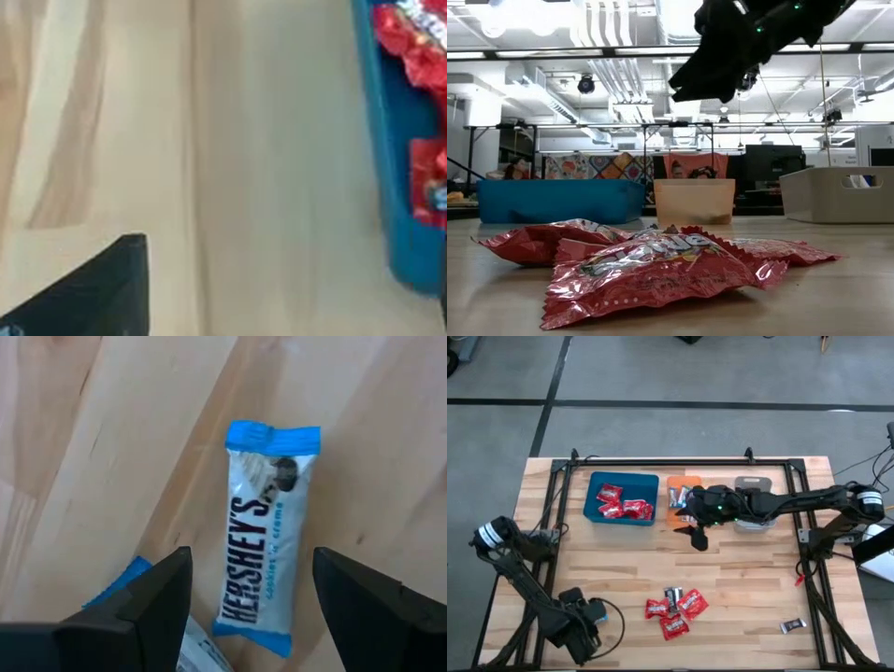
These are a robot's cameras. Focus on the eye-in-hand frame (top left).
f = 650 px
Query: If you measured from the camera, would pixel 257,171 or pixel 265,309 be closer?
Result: pixel 265,309
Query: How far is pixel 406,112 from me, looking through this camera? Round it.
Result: 36 centimetres
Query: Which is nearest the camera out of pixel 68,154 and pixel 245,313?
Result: pixel 245,313
